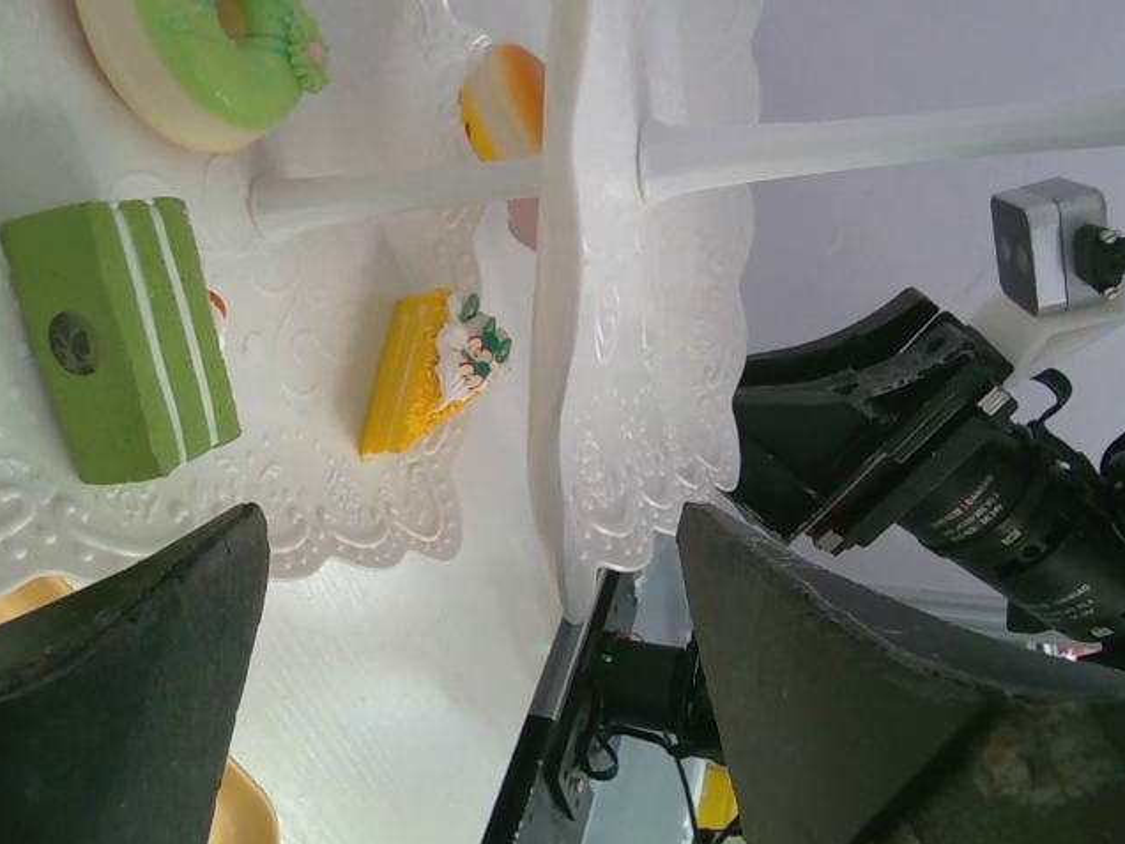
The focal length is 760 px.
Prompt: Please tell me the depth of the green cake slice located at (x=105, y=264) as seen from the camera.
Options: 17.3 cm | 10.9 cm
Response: 17.3 cm

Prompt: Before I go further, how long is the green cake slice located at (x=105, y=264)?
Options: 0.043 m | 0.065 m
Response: 0.065 m

